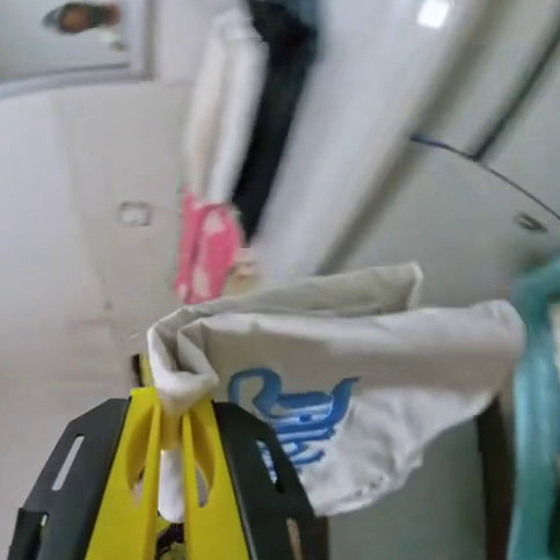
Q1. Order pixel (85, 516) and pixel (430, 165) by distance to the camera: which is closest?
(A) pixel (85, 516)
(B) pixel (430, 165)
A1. (A)

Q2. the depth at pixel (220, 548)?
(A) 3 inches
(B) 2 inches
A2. (B)

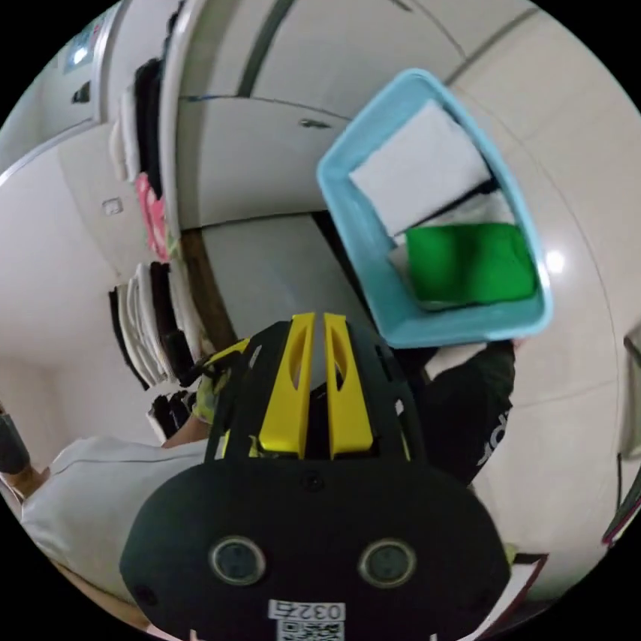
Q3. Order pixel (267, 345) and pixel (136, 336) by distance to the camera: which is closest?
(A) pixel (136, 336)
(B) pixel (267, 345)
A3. (B)

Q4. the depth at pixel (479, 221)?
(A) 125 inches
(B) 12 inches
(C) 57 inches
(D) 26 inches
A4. (B)

